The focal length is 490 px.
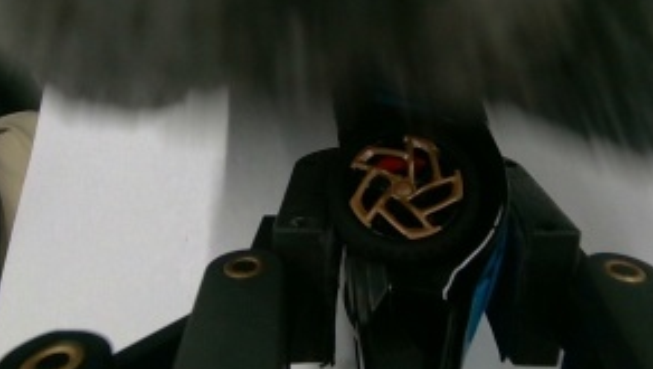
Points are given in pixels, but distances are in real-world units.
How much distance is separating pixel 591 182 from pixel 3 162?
295mm

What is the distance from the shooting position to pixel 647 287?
0.200 ft

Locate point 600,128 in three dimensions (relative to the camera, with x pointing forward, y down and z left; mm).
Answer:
(144, -17, -84)

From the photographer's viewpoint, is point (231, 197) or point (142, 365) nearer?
point (142, 365)

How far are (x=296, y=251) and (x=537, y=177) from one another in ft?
0.304

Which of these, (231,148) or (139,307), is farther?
(231,148)

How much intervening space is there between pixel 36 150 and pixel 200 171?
2.27 inches

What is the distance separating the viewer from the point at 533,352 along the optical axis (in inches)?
2.92

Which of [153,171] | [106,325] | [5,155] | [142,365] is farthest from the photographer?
[5,155]

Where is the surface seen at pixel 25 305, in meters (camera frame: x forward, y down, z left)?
(0.138, 0.032, 0.081)

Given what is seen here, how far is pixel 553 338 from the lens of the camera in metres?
0.073

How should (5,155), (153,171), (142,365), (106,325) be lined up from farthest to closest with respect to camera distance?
(5,155) > (153,171) > (106,325) > (142,365)

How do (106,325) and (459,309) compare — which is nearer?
(459,309)

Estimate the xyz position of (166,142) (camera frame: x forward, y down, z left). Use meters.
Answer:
(0.159, -0.014, 0.051)

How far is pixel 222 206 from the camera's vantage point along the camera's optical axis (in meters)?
0.145

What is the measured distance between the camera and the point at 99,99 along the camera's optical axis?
171mm

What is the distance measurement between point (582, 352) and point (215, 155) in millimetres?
117

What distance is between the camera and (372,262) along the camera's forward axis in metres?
0.078

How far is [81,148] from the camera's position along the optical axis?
6.37 inches

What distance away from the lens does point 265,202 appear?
144 mm

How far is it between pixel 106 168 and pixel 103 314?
0.152ft

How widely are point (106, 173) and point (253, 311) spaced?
115 millimetres

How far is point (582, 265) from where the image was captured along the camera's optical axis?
6.7 centimetres
